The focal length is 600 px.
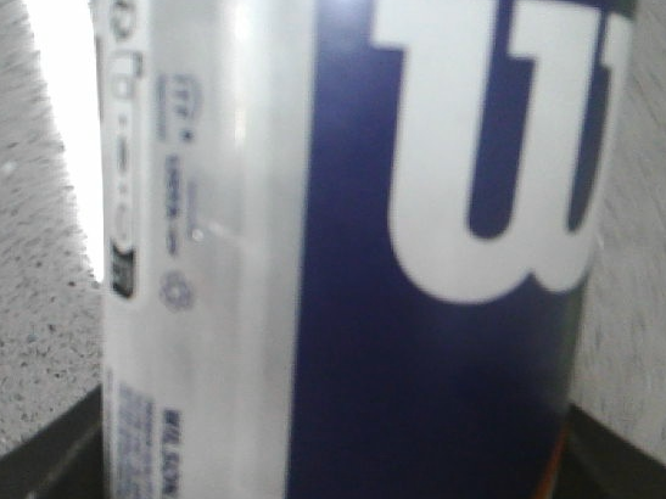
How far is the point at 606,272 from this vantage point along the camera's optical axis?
23.1cm

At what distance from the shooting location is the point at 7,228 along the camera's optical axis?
19.7 centimetres

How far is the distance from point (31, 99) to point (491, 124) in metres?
0.18

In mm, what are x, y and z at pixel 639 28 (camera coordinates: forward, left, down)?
(225, -114, -82)

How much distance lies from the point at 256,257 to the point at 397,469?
0.101 ft

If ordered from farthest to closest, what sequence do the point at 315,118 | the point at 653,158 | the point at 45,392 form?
1. the point at 653,158
2. the point at 45,392
3. the point at 315,118

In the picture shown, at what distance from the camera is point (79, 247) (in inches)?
7.91

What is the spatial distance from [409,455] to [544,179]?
0.04 m

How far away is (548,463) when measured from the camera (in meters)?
0.08

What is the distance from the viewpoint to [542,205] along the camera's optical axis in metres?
0.07

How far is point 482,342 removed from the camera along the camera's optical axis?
7.2 cm

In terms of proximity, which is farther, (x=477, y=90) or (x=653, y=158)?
(x=653, y=158)

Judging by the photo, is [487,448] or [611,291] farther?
[611,291]

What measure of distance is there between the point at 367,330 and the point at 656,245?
205 mm

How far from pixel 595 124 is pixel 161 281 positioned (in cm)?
5.4

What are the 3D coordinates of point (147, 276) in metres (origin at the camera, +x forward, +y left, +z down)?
(0.072, 0.022, 0.003)

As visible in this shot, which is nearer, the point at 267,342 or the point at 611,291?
the point at 267,342

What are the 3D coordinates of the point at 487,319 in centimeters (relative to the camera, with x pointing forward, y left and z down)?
(7.1, -1.8, 0.8)

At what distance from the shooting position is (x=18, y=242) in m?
0.20

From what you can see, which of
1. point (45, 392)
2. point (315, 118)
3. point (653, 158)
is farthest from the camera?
point (653, 158)

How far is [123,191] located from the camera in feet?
0.24

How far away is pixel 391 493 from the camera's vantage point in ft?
0.24

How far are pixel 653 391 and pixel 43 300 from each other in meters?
0.23
